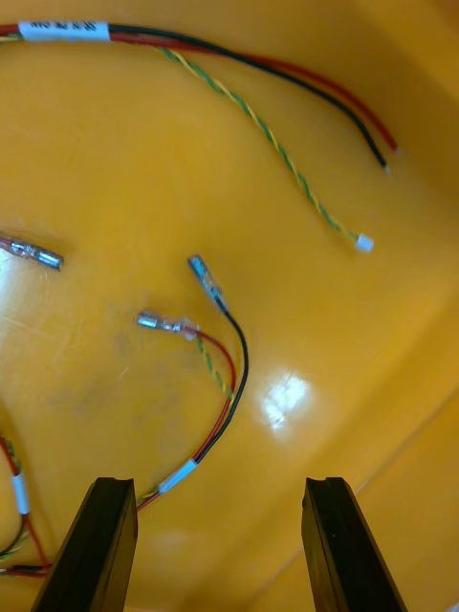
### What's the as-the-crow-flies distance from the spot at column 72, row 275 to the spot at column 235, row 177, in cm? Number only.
6.7

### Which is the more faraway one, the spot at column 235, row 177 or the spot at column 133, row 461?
spot at column 133, row 461

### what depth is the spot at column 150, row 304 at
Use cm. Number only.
14.3

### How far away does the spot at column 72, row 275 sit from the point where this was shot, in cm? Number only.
13.4

